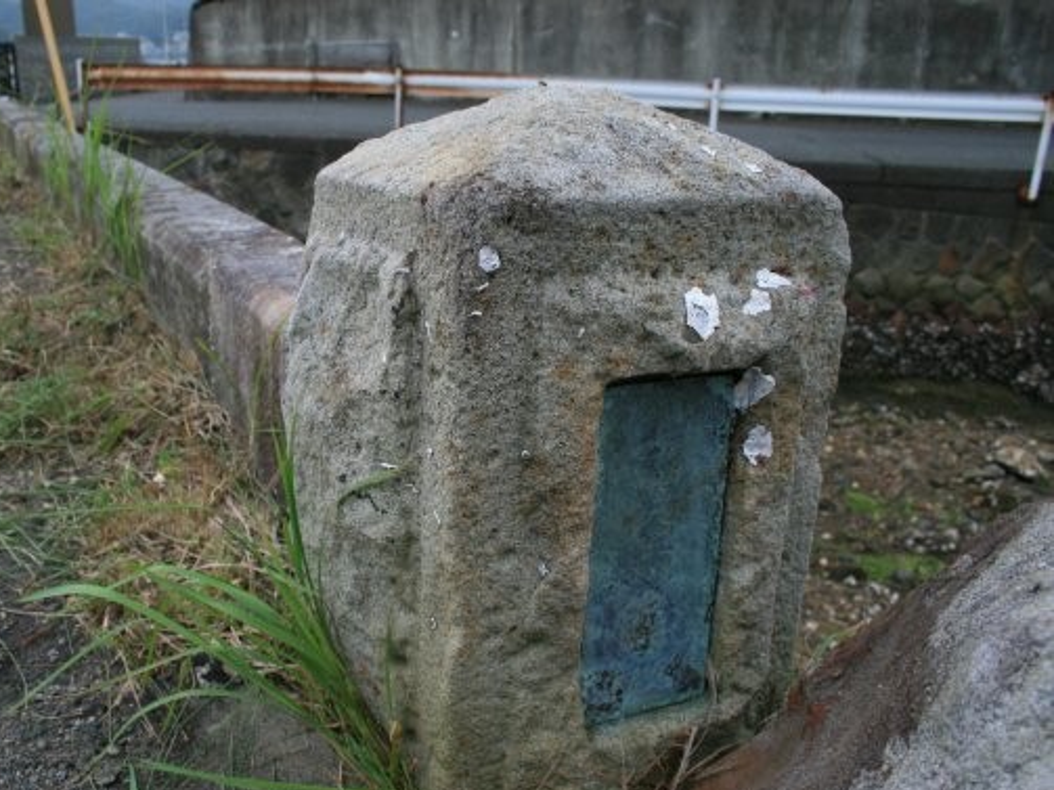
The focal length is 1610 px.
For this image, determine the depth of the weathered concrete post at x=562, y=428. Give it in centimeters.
Roughly 145.0 cm.

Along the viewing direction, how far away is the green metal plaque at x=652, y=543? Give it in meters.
Approximately 1.552 m.

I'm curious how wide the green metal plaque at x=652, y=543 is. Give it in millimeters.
Just about 118 mm.

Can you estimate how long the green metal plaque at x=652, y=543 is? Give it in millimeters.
Maybe 326 mm.

